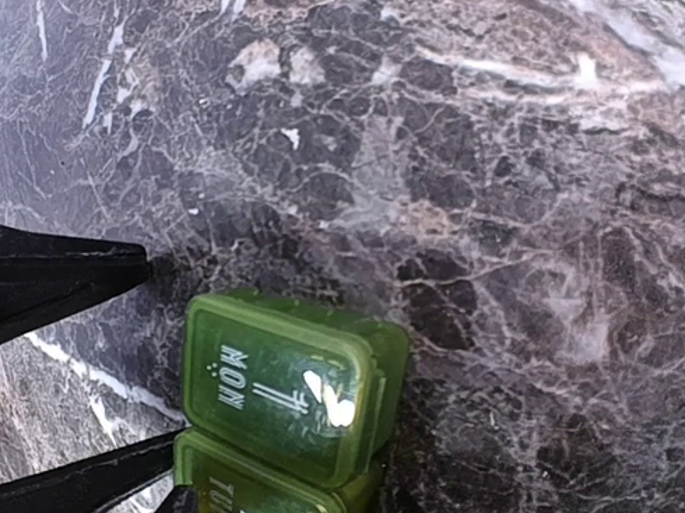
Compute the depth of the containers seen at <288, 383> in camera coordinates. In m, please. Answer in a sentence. From where the picture was taken, the containers seen at <288, 383> is about 0.078m away.
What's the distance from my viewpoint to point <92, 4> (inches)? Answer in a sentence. Measured from the camera, point <92, 4> is 5.7in away.
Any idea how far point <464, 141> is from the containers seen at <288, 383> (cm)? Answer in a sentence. The estimated distance from the containers seen at <288, 383> to point <464, 141> is 5.3cm.
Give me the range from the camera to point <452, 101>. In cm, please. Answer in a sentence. The range from the camera to point <452, 101> is 8.6cm.
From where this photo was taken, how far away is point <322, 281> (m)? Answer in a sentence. The estimated depth of point <322, 281> from the camera is 0.102m.
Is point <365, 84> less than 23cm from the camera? yes
